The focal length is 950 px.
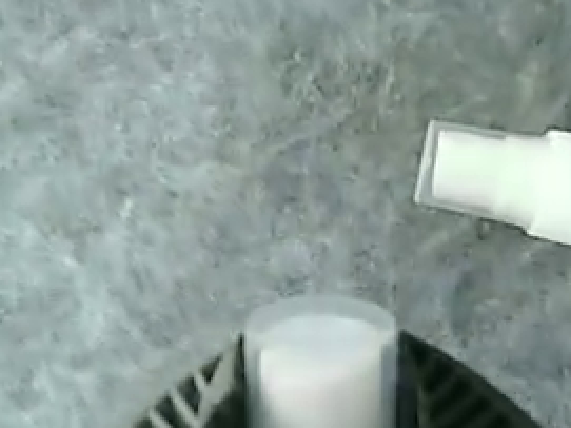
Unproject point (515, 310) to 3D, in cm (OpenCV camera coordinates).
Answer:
(4.9, 2.1, 20.0)

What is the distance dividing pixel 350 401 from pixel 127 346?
0.096 m

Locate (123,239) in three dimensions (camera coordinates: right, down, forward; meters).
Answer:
(-0.035, 0.006, 0.213)

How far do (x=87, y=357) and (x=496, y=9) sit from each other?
0.389 ft

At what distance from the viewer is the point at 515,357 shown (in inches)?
7.82

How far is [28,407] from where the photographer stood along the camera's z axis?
0.689ft

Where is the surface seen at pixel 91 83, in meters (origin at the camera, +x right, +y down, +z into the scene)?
(-0.043, -0.029, 0.221)

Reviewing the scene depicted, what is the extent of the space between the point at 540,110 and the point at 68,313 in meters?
0.113

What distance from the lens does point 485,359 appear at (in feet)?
0.655

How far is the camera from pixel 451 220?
0.205m

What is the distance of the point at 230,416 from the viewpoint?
0.400 ft

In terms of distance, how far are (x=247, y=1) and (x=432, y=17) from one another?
0.042 metres

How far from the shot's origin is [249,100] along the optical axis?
0.216 meters

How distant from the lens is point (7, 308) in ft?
0.703

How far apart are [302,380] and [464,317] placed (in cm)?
8.7

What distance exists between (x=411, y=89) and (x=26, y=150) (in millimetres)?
87

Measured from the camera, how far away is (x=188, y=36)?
0.220 meters

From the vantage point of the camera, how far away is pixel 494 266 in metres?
0.202
